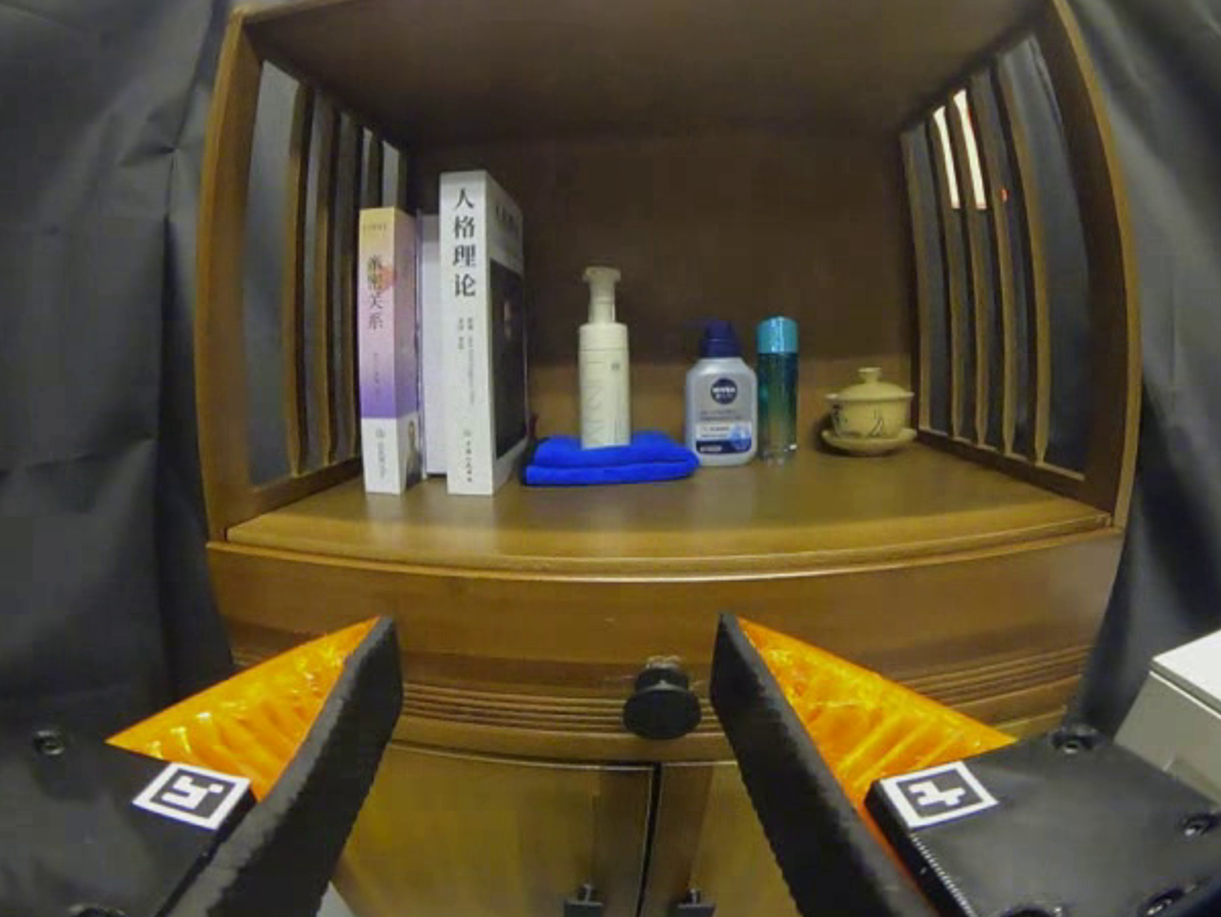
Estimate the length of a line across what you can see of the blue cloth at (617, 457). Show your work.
Actual size ≈ 12.7 cm
Edge pixels: (529, 462), (694, 454)
Apparent size = √((694 − 529)² + (462 − 454)²) = 165 px
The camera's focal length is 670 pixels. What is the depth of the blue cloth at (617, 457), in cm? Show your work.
Depth = focal length × actual size ÷ apparent size = 670 × 12.7 ÷ 165 = 51.6 cm
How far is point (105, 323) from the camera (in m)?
0.76
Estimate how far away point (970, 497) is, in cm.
37.8
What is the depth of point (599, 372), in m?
0.57
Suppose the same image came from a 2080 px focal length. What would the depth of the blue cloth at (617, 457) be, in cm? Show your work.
Depth = focal length × actual size ÷ apparent size = 2080 × 12.7 ÷ 165 = 160.1 cm
